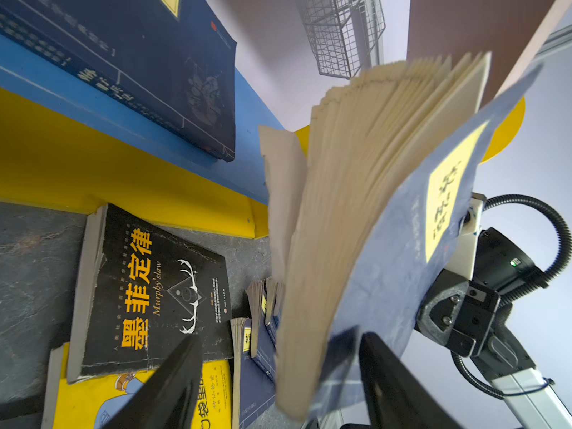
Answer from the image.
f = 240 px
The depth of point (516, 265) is 28.6 cm.
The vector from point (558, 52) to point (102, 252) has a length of 113.9 cm.
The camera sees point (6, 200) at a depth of 19.0 cm.
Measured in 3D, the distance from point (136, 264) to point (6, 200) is 11.1 cm.
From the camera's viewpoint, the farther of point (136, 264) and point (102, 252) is point (136, 264).
